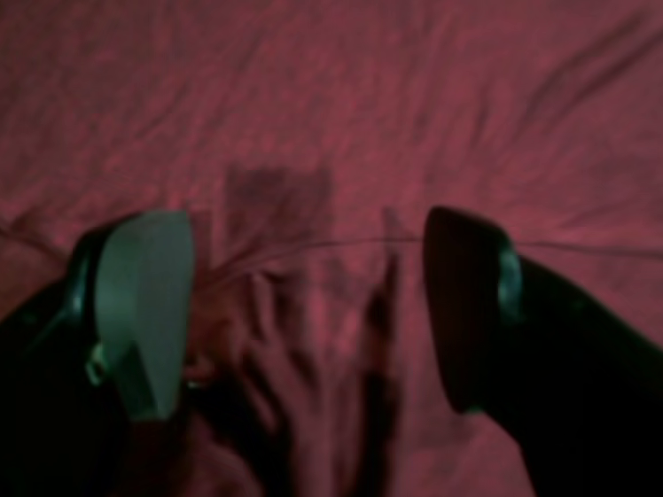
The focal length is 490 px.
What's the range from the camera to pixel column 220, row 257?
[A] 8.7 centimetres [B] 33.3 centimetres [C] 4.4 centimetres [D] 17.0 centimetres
D
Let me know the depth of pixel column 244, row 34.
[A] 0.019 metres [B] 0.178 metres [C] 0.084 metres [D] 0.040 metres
B
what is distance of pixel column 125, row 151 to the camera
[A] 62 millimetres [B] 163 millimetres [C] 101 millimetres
B
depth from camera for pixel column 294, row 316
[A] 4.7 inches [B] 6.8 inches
B
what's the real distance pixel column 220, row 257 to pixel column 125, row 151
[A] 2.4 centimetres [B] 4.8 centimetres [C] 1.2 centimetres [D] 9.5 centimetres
B
